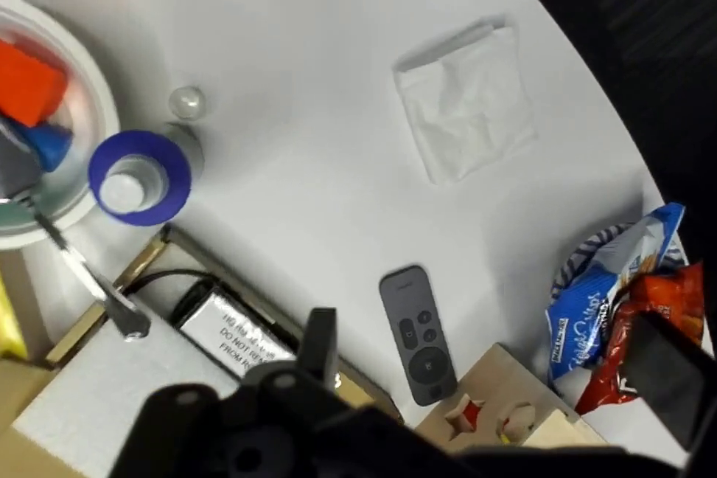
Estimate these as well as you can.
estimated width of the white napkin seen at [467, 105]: 11 cm
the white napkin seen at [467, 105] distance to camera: 45 cm
